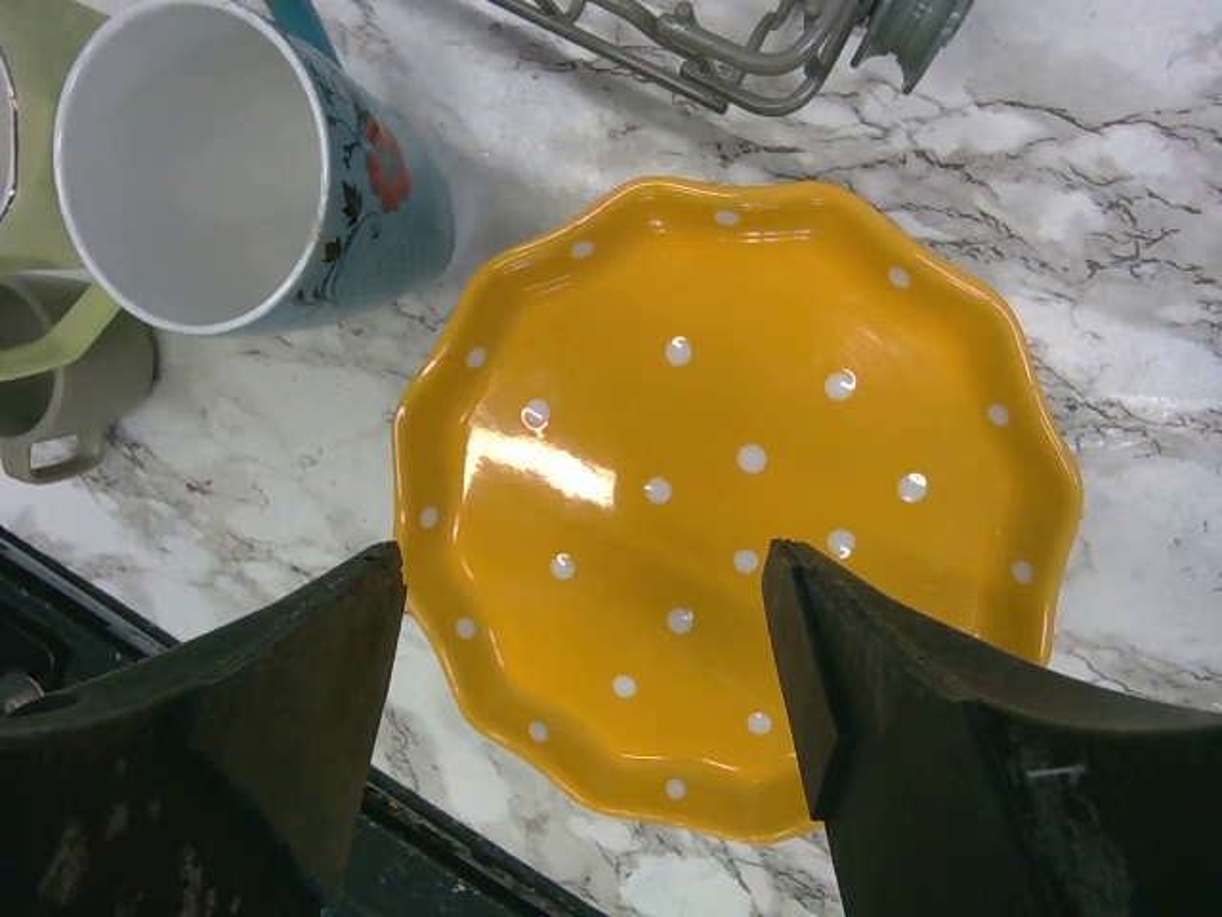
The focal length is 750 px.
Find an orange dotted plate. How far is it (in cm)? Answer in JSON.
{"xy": [707, 373], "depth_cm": 22.0}
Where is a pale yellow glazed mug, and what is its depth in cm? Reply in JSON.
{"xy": [44, 33], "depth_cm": 19.2}
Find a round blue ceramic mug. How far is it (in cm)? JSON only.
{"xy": [243, 191], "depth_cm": 23.5}
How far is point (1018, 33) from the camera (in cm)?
22.8
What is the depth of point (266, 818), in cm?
9.2
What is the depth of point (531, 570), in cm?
24.4
